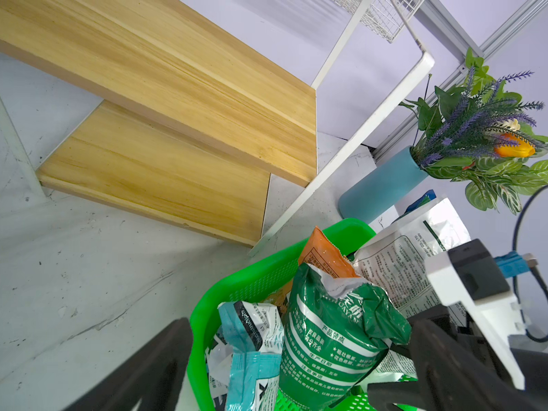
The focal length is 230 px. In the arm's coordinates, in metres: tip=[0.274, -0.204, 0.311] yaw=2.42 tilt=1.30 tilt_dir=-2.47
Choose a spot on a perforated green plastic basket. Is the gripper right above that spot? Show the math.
Perforated green plastic basket: at (263, 277)
Where the gripper would land: (199, 394)
Gap right in the picture: about 0.048 m
Gap up in the picture: about 0.121 m
Picture right, in the arm's axes = (cos(yaw), sin(yaw)) = (cos(2.42), sin(2.42)) = (-0.751, 0.661)
Picture up, in the arm's axes = (-sin(yaw), cos(yaw)) = (-0.661, -0.751)
Move = gap right * picture right + gap up * picture up = 0.048 * (-0.751, 0.661) + 0.121 * (-0.661, -0.751) = (-0.116, -0.059) m
Goal = tip + move = (0.274, -0.204) + (-0.116, -0.059) = (0.158, -0.263) m
Length of the move = sqrt((-0.116)^2 + (-0.059)^2) = 0.130 m
Lined up (within 0.02 m)? 0.130 >= 0.02, so no
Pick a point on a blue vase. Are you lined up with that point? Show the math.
Blue vase: at (390, 182)
Where the gripper would land: (199, 394)
Gap right in the picture: about 0.271 m
Gap up in the picture: about 0.343 m
Picture right, in the arm's axes = (cos(yaw), sin(yaw)) = (cos(2.42), sin(2.42)) = (-0.751, 0.661)
Picture up, in the arm's axes = (-sin(yaw), cos(yaw)) = (-0.661, -0.751)
Move = gap right * picture right + gap up * picture up = 0.271 * (-0.751, 0.661) + 0.343 * (-0.661, -0.751) = (-0.430, -0.078) m
Goal = tip + move = (0.274, -0.204) + (-0.430, -0.078) = (-0.156, -0.282) m
Length of the move = sqrt((-0.430)^2 + (-0.078)^2) = 0.437 m
Lined up (within 0.02 m)? 0.437 >= 0.02, so no
